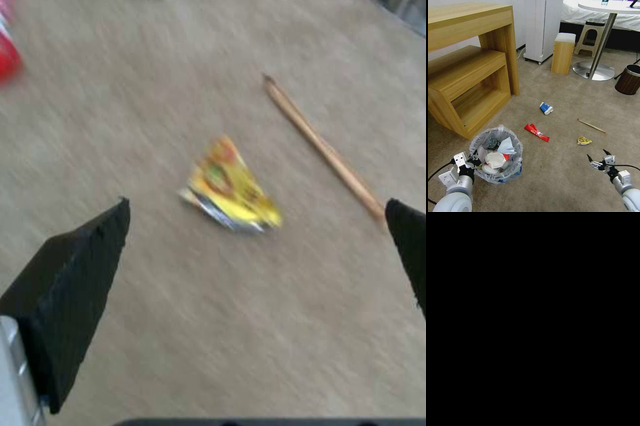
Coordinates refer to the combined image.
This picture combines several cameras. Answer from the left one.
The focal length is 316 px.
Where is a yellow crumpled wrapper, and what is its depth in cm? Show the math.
Location: (232, 187)
Opposite edges: (205, 213), (254, 179)
Apparent span = sqrt((254 - 205)^2 + (213 - 179)^2) = 60 px
Real span: about 6.6 cm
Distance from the camera = focal length * real span / apparent span = 316 * 6.6 / 60 = 34.8 cm
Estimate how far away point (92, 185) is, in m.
0.339
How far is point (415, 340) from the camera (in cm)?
36.5
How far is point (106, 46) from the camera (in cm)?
47.1
